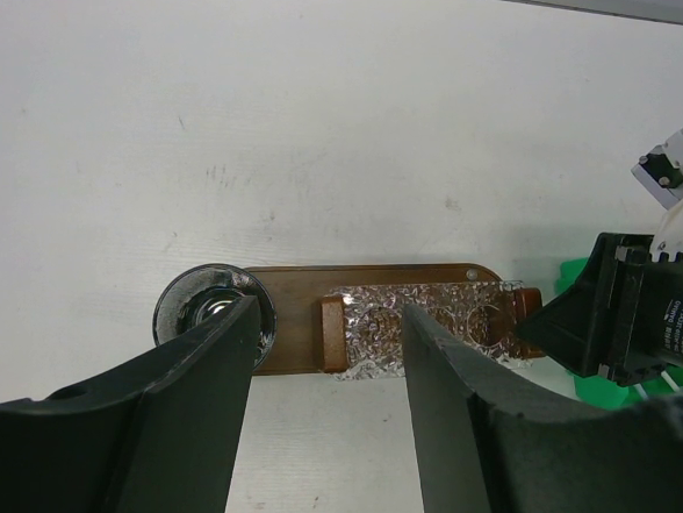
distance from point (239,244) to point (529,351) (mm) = 288
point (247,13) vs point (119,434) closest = point (119,434)
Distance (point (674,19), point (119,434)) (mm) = 770
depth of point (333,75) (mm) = 497
